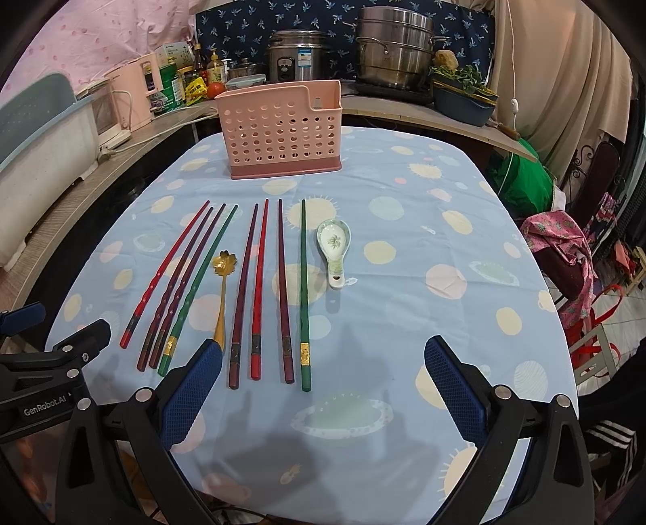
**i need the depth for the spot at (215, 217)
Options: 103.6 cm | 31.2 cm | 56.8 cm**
31.2 cm

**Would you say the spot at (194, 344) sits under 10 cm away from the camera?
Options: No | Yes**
No

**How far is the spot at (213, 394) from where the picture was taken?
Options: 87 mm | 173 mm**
173 mm

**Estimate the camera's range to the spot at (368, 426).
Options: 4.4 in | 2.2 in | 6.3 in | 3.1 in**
6.3 in

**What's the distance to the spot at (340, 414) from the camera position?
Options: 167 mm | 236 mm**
167 mm

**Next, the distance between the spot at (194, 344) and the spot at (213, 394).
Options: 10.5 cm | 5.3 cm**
5.3 cm

